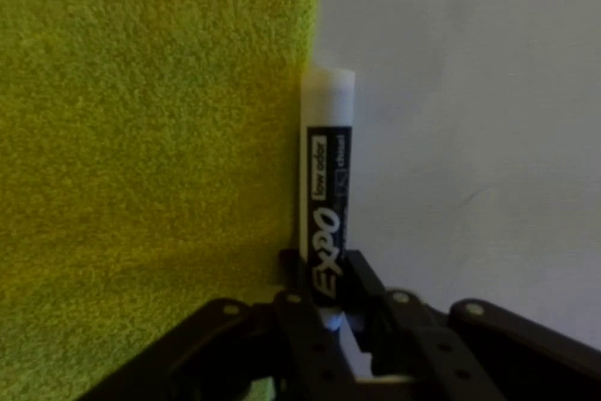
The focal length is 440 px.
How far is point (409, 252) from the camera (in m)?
0.18
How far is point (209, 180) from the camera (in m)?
0.16
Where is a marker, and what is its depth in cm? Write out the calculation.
Position in the image: (327, 102)
Opposite edges: (300, 197), (347, 199)
Size in the image = sqrt((347 - 300)**2 + (199 - 197)**2) = 47 px
True size ~ 1.6 cm
Depth = focal length * true size / size in the image = 440 * 1.6 / 47 = 15.0 cm
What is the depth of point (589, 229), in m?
0.18
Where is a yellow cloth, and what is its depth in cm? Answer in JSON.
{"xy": [76, 124], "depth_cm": 15.5}
